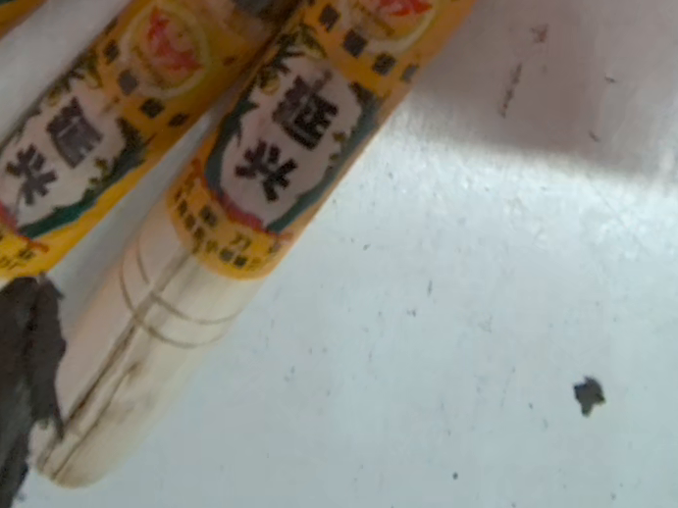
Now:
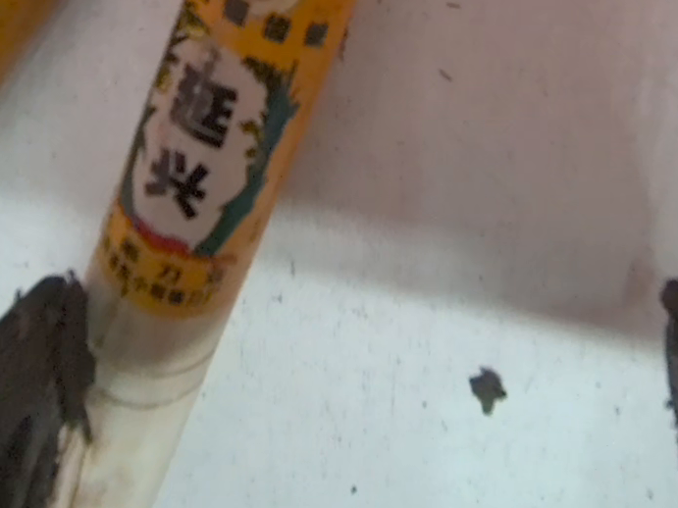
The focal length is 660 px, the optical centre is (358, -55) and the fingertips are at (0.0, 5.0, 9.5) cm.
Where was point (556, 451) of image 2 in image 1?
[639, 447]
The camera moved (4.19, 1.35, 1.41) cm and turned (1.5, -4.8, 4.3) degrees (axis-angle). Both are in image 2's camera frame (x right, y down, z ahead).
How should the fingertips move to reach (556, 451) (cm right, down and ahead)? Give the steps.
Match in image 1: (639, 447)
Lens distortion: small
Corrected for the turn = (639, 447) rotated by (-1.5, 4.8, -4.3) degrees = (754, 471)
Shift in x = 754 - 556 = 198 px
Pixels from centre = 754 - 358 = 396 px
Depth = (focal length * move right - pixels from centre * move ahead) / shift = (660 * 4.19 - 396 * 1.41) / 198 = (2765.4 - 558.36) / 198 = 2207.04 / 198 = 11.1 cm
Right of the camera: about 3.4 cm
Down from the camera: about 8.0 cm
From the fingertips = (right, down, depth) - fingertips = (3.4, 8.0, 11.1) - (0.0, 5.0, 9.5) = (3.4, 3.0, 1.6) cm
Between the fingers? no
